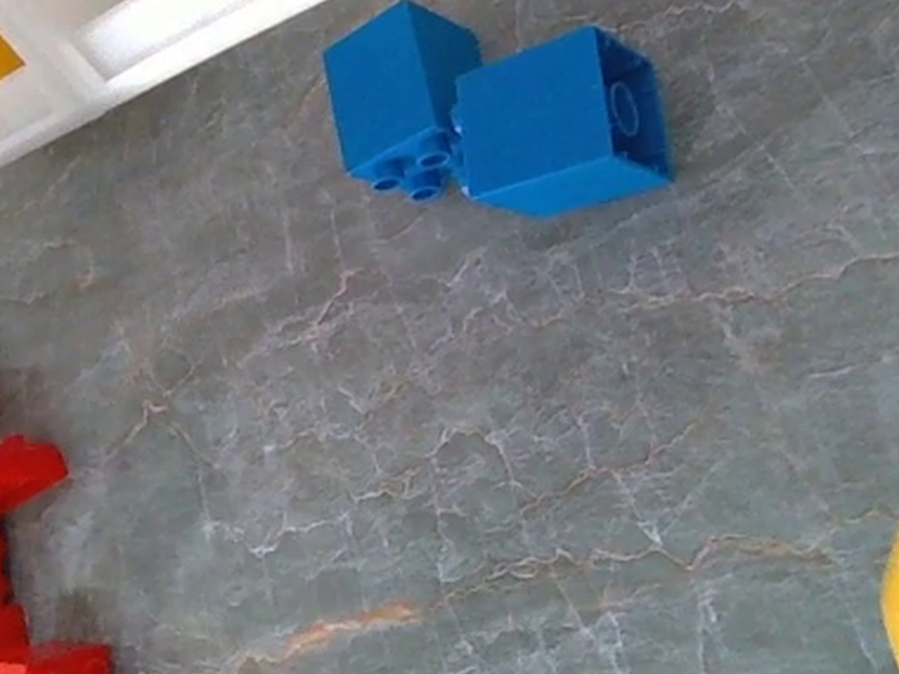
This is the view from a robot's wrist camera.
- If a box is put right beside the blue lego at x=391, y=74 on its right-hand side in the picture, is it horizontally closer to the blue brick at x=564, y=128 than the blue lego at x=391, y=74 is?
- yes
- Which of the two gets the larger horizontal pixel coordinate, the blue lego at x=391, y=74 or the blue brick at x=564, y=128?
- the blue brick
